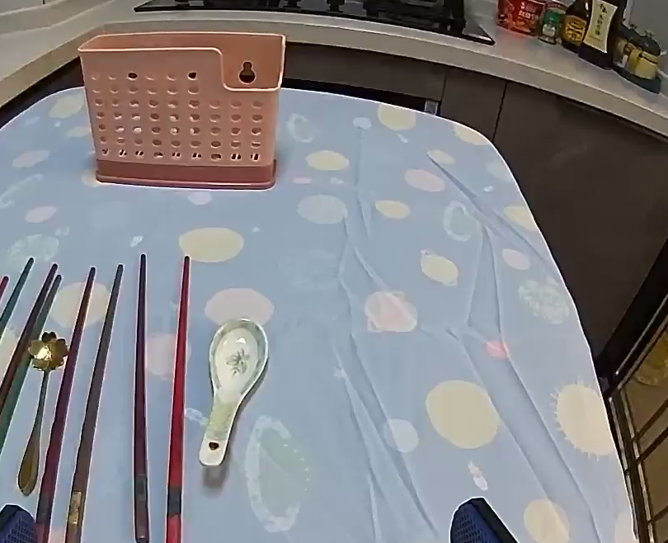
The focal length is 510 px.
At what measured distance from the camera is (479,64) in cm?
88.4

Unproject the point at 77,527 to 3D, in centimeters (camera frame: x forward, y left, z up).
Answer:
(21.6, 13.2, -13.0)

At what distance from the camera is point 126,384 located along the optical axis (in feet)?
0.970

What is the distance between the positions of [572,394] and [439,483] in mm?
143

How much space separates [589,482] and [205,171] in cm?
41.8

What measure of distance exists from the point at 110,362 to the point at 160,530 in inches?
4.86

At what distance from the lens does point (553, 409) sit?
333mm

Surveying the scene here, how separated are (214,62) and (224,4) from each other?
712 mm

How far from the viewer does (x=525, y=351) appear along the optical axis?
0.372 metres

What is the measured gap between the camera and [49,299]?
1.130 ft

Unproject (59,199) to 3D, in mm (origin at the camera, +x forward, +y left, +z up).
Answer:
(450, 263, 81)

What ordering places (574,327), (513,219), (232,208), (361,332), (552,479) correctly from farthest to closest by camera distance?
(513,219)
(232,208)
(574,327)
(361,332)
(552,479)

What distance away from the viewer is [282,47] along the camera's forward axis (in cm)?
44.8

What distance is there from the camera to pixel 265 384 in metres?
0.312

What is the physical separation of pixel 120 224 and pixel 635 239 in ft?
3.691

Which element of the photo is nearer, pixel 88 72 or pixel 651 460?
pixel 88 72

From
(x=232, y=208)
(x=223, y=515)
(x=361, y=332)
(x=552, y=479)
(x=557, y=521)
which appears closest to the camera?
(x=223, y=515)

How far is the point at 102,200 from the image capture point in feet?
1.484

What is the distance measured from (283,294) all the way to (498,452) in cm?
18.9

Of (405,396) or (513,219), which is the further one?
(513,219)

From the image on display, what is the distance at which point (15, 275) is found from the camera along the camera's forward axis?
361 millimetres

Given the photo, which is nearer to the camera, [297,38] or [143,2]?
[297,38]

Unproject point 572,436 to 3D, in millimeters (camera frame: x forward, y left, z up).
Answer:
(317, -171, -105)
